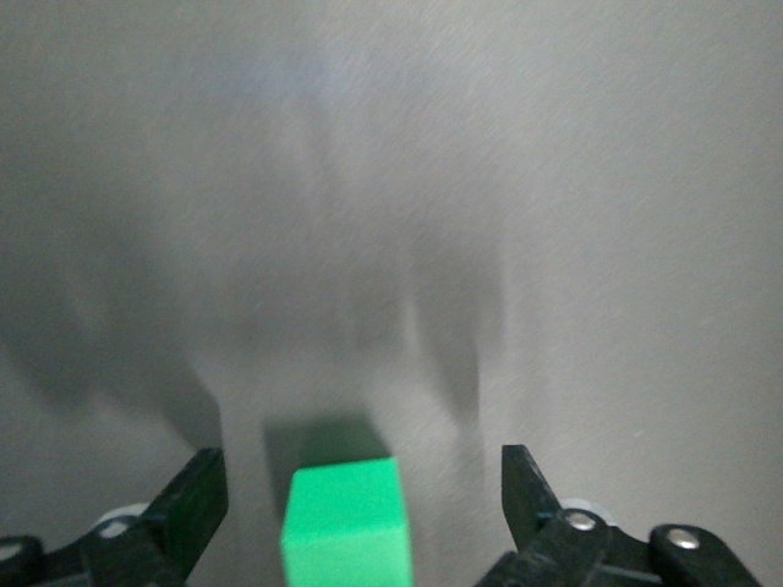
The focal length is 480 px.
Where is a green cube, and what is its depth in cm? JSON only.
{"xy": [346, 535], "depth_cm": 13.3}
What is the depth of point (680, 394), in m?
0.18
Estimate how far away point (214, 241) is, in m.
0.15
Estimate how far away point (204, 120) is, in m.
0.14
